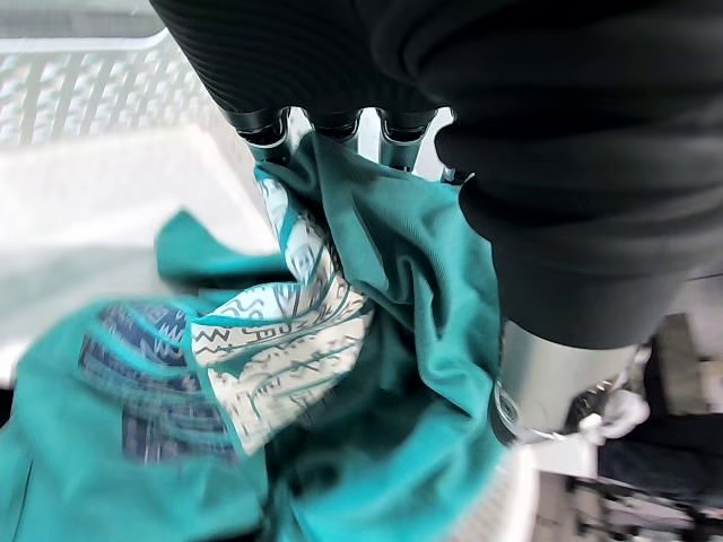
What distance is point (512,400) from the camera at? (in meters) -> 0.10 meters
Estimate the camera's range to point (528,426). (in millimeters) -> 102 millimeters
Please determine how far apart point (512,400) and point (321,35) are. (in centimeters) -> 10 centimeters
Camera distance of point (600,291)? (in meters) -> 0.07 meters
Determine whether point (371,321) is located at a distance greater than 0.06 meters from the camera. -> yes
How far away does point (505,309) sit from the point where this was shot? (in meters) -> 0.09 meters
